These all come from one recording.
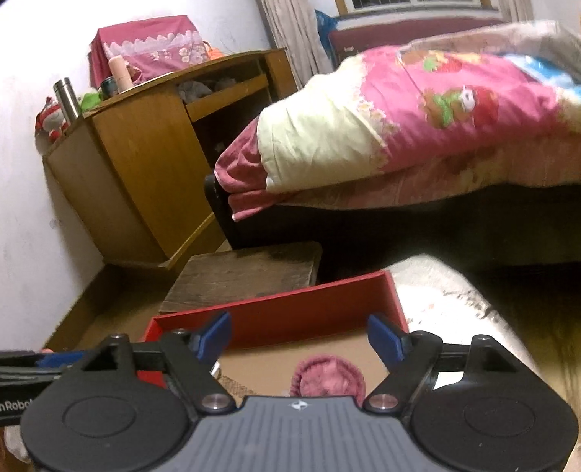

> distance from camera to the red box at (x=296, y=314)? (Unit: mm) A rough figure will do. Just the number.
294
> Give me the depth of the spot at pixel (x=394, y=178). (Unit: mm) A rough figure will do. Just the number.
363
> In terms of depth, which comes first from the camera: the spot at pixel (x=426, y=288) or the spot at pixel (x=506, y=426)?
spot at pixel (x=506, y=426)
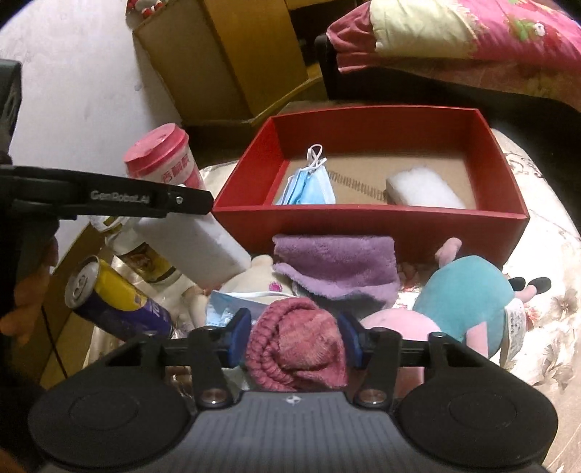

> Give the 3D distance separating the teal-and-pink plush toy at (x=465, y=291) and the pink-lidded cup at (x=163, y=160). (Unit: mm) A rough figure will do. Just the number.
284
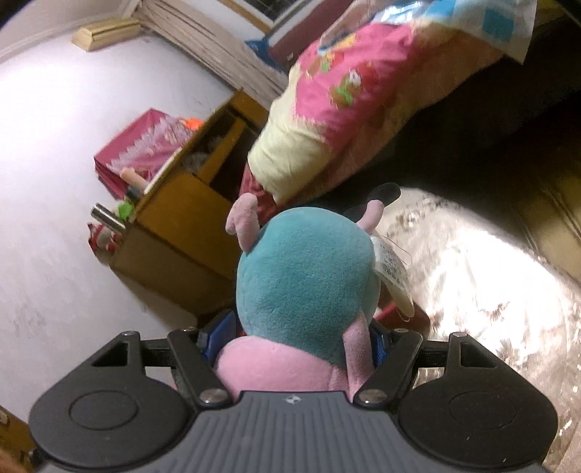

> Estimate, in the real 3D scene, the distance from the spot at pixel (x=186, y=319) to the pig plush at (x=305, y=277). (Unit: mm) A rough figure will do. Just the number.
1330
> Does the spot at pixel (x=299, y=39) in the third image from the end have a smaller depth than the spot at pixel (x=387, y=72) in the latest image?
No.
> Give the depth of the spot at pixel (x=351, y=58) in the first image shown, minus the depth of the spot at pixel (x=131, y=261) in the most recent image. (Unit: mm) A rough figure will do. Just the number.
192
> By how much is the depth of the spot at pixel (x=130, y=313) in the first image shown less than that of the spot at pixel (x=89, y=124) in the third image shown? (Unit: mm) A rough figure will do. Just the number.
318
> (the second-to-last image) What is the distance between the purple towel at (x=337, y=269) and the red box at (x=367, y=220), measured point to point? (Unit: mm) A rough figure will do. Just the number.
47
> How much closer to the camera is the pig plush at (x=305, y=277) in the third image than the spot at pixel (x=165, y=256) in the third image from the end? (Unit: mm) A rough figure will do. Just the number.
716
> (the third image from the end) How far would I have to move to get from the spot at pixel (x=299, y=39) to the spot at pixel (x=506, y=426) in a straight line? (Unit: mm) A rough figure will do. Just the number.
2784
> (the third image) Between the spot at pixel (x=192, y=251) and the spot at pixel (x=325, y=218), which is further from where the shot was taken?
spot at pixel (x=192, y=251)
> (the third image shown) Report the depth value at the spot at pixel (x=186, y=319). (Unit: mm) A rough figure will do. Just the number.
1267
